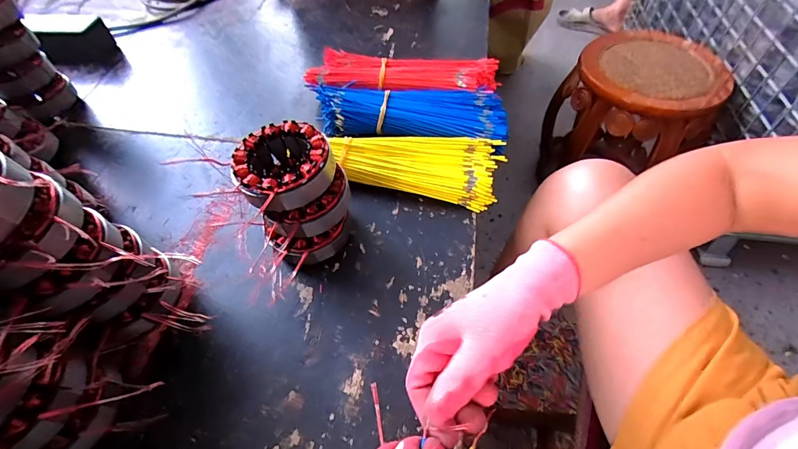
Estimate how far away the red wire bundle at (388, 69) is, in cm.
53.7
